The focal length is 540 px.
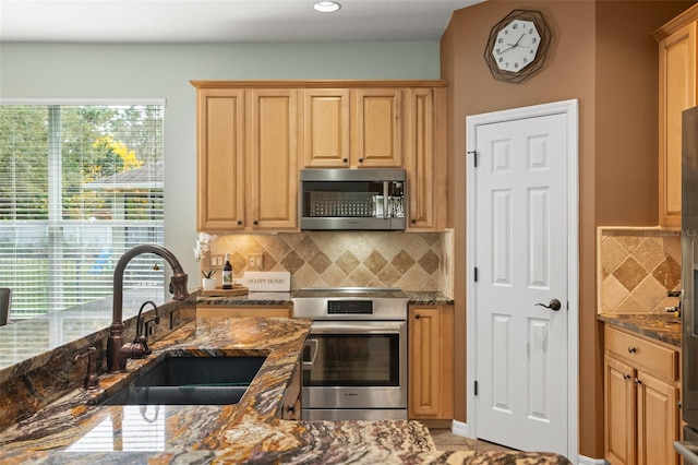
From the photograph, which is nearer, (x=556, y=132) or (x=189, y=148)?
(x=556, y=132)

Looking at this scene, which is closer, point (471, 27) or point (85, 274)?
point (471, 27)

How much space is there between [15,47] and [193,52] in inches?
56.4

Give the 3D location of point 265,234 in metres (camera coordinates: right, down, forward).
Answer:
(-0.66, 0.01, 4.32)

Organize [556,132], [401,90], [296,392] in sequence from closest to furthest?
1. [296,392]
2. [556,132]
3. [401,90]

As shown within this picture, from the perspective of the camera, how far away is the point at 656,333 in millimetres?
2469

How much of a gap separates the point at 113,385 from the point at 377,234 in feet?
9.73

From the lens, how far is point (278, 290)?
167 inches

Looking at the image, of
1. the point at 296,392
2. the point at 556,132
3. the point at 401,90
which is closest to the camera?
the point at 296,392

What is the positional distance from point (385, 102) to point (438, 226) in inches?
38.8

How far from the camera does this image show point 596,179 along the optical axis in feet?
9.86

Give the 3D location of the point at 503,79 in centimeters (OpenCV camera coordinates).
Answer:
(96, -95, 338)

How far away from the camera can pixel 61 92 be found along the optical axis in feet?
14.4

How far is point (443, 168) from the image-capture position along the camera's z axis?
12.9ft

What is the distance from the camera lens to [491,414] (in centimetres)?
349

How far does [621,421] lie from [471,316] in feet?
3.47

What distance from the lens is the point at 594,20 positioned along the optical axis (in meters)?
3.00

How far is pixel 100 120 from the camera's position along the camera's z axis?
439 centimetres

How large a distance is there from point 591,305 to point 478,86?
5.01ft

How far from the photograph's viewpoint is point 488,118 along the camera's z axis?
3.46 metres

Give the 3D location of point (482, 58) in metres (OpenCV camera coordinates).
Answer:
(0.86, -1.12, 3.48)

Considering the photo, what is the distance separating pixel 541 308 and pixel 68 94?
392cm

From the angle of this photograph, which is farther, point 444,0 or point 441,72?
point 441,72
